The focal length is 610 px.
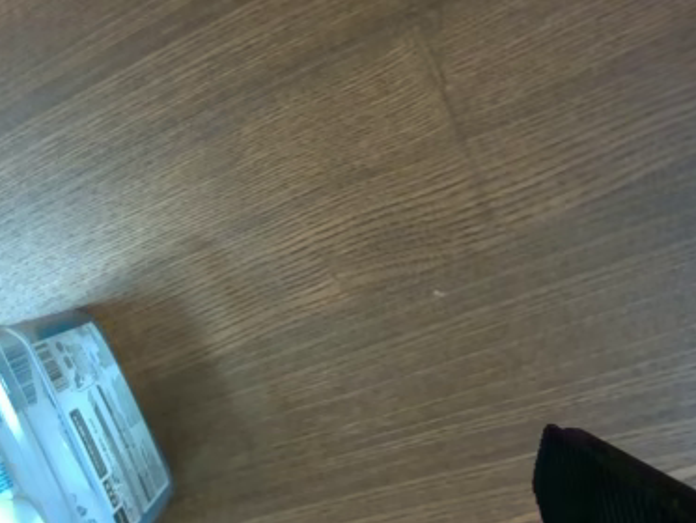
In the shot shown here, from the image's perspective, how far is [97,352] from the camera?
0.29 metres

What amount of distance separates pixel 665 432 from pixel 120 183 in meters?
0.27

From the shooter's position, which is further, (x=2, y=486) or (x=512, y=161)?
(x=512, y=161)

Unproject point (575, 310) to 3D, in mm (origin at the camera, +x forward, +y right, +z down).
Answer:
(280, 97, 21)

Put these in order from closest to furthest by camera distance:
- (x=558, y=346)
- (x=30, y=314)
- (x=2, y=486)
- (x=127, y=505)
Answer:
(x=2, y=486)
(x=127, y=505)
(x=558, y=346)
(x=30, y=314)

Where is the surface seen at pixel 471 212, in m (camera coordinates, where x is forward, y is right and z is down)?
(0.279, 0.054, -0.022)

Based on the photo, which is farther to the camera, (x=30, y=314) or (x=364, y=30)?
(x=30, y=314)

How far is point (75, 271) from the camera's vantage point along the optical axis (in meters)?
0.30

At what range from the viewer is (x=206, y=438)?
0.996ft

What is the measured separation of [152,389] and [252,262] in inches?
3.37

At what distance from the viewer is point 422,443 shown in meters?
0.29

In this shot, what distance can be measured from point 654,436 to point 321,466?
0.478 feet

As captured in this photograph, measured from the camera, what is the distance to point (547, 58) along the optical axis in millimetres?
269

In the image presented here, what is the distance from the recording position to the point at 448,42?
27.3cm

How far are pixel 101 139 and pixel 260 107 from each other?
0.278 feet

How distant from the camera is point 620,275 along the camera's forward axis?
27.7cm

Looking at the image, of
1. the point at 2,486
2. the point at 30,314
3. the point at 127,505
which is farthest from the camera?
the point at 30,314

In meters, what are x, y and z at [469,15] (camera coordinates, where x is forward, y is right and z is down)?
(0.270, 0.053, -0.108)

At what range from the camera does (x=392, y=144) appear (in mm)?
279

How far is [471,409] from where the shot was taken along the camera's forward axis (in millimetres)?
289

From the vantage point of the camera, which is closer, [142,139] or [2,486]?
[2,486]

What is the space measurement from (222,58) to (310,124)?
0.177ft

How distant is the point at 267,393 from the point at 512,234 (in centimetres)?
13.6
